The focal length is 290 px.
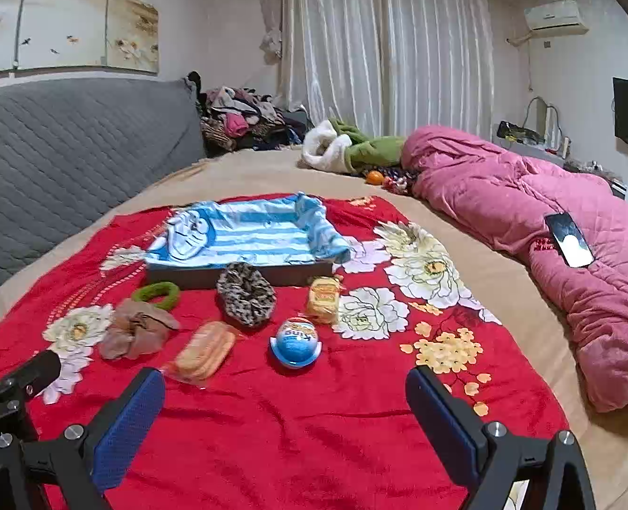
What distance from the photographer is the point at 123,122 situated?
3.231 feet

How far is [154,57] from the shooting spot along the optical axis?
1.405m

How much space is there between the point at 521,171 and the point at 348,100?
2.130 m

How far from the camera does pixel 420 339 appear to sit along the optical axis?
12.62 inches

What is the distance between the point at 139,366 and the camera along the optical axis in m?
0.266

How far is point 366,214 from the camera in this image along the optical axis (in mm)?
652

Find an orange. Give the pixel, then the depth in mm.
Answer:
(375, 178), 1051 mm

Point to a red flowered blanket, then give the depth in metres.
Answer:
(314, 427), 0.217 metres

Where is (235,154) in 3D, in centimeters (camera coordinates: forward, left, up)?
(172.3, 48.1, 64.8)

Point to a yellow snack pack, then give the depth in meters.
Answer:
(324, 300), 0.366 meters

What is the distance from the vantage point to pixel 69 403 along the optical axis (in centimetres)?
19.7

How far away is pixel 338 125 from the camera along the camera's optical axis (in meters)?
1.303

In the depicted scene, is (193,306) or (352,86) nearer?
(193,306)

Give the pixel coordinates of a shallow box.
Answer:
(290,276)

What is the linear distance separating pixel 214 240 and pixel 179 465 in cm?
46.4

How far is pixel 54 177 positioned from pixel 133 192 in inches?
16.96

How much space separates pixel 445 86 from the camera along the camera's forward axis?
7.757ft

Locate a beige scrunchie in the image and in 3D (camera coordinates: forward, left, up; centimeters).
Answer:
(138, 328), at (28.4, 20.3, -8.1)

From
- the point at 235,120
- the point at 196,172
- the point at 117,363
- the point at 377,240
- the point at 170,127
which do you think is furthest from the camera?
the point at 235,120

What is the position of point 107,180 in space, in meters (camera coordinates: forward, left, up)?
(0.887, 0.782, 0.313)

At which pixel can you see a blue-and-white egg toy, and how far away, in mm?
[296, 343], 277 mm

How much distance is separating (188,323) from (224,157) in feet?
4.905

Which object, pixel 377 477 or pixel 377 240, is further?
pixel 377 240
